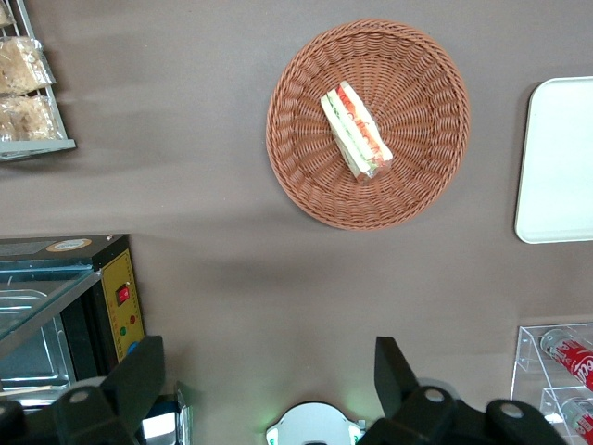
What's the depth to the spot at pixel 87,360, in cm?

51.9

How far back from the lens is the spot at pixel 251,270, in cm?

63.2

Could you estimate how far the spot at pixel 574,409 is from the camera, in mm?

603

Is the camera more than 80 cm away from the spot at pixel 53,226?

nope

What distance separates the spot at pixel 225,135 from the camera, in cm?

57.0

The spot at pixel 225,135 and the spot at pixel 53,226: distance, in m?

0.335

